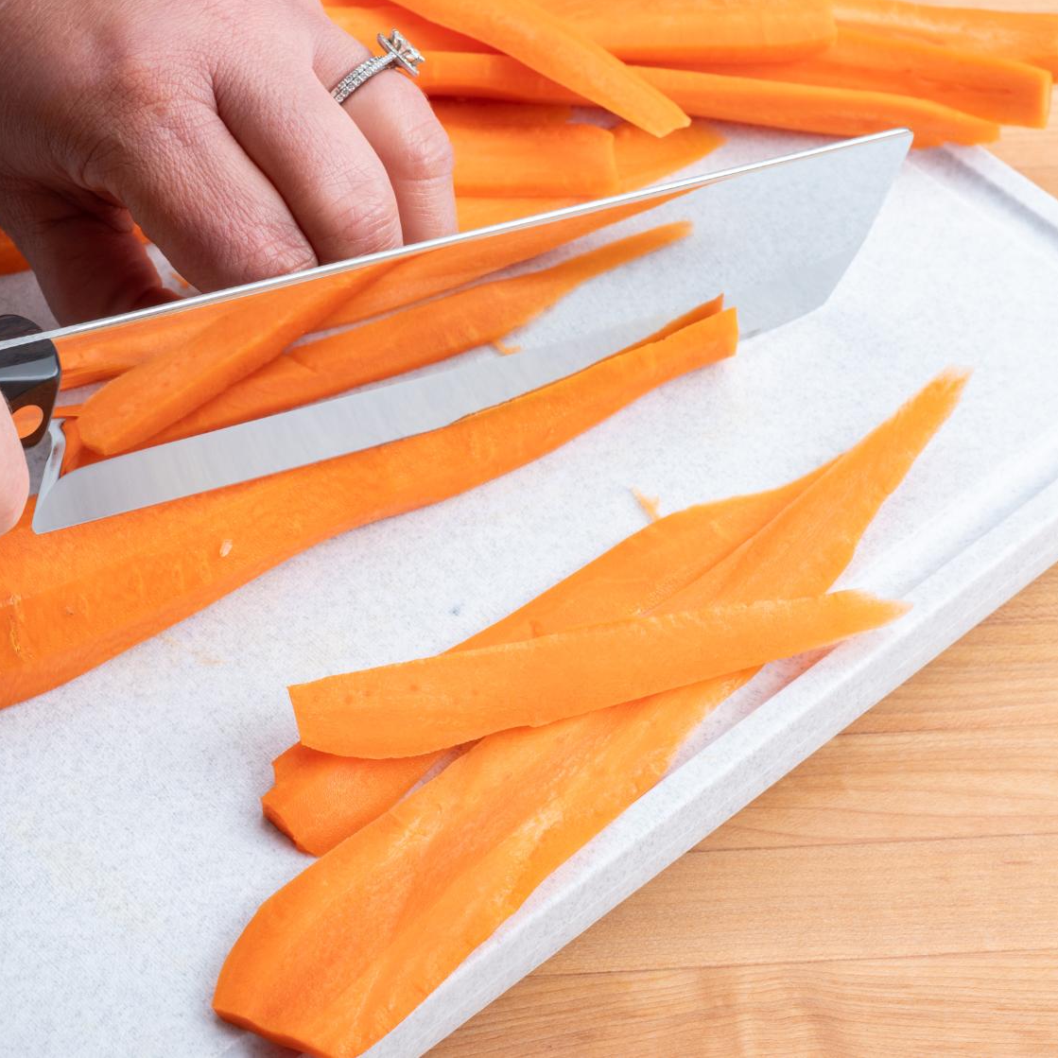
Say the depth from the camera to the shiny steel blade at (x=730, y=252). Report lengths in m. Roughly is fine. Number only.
0.47

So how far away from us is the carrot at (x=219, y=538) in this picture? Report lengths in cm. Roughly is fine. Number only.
44

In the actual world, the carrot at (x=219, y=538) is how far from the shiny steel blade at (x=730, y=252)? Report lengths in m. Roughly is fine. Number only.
0.12

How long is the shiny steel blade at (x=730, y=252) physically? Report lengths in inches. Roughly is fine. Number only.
8

